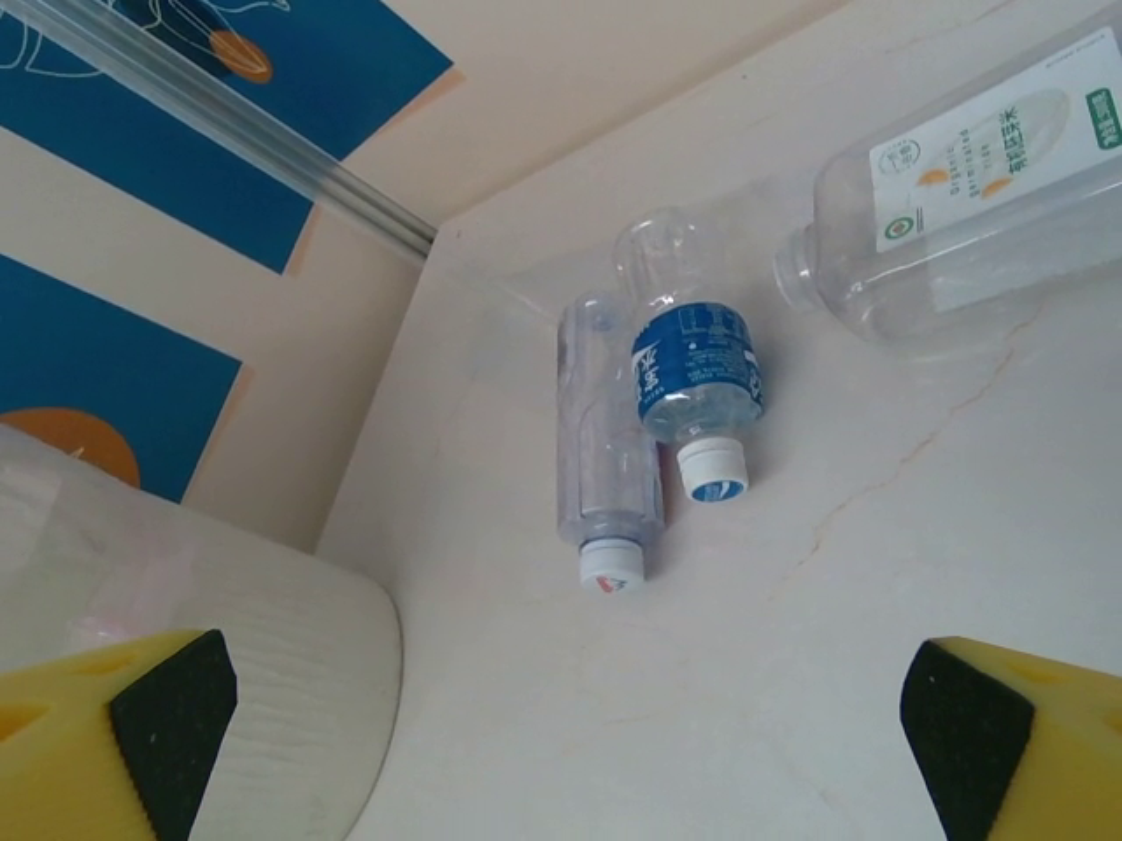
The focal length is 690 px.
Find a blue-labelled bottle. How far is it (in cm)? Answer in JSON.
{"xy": [698, 389], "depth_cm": 32.3}
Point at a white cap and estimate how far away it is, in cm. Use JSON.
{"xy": [714, 473], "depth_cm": 31.5}
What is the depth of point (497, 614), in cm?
44.4
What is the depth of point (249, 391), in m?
0.731
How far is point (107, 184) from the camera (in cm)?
65.9
